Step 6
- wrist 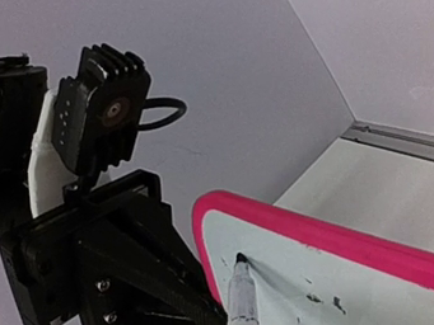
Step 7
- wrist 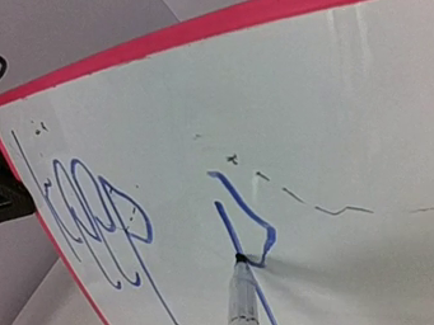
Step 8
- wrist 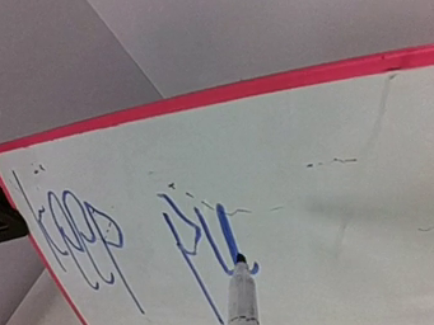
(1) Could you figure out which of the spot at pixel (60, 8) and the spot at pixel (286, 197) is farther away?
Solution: The spot at pixel (60, 8) is deeper.
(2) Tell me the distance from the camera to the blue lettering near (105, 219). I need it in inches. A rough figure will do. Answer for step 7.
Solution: The camera is 8 inches from the blue lettering near (105, 219).
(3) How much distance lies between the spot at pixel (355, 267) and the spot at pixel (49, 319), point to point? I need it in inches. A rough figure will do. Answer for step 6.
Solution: Best guess: 7 inches.
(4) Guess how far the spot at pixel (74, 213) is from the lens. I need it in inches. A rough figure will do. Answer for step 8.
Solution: About 11 inches from the camera.
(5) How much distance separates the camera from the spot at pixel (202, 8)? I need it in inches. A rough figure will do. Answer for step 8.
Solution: Roughly 24 inches from the viewpoint.
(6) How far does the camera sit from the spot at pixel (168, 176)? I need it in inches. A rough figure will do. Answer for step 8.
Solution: I'd estimate 8 inches.
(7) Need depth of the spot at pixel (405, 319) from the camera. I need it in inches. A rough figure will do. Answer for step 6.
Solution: Around 3 inches.
